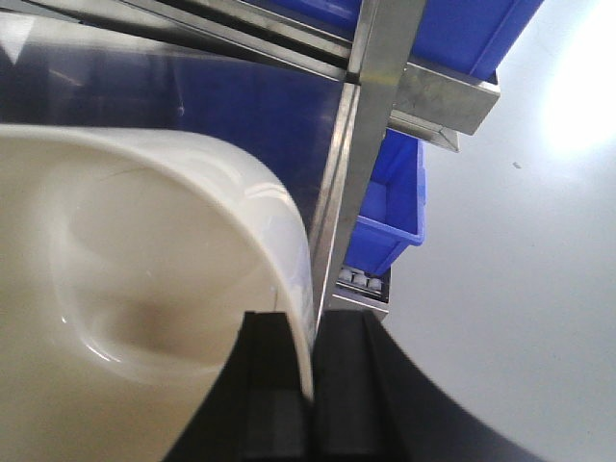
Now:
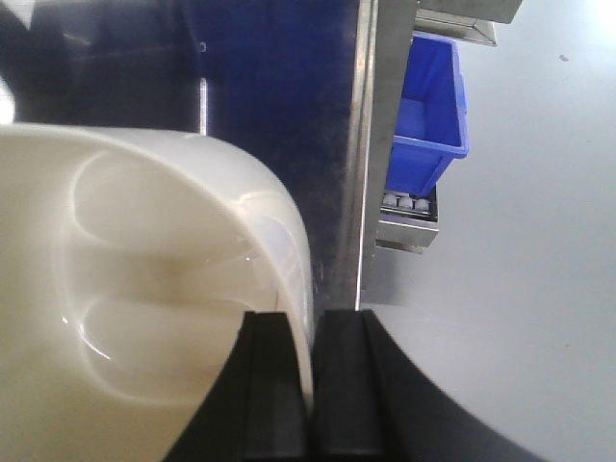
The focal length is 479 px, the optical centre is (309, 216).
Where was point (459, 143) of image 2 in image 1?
[416, 231]
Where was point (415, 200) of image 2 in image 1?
[369, 279]
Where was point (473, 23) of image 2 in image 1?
[439, 129]
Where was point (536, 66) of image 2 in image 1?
[491, 169]
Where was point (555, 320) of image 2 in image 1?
[490, 415]
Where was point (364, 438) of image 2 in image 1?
on the gripper
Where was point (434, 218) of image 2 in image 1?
[385, 298]
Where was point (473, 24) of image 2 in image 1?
[439, 130]
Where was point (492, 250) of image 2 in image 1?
[436, 338]
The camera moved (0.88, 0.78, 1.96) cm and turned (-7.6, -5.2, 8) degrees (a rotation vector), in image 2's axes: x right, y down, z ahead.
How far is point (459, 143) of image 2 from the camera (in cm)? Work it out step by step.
Same point in image 1: (416, 231)
Lens distortion: small
Corrected for the turn = (416, 231) rotated by (7.6, 5.2, -8) degrees = (460, 148)
Parallax in y = 148 - 143 = 5 px, too small to triangulate
Depth ~ 93.2 cm
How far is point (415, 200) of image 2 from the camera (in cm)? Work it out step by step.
Same point in image 1: (369, 279)
Lens distortion: small
Corrected for the turn = (369, 279) rotated by (7.6, 5.2, -8) degrees = (417, 204)
Parallax in y = 204 - 200 = 4 px, too small to triangulate
Depth ~ 103.8 cm
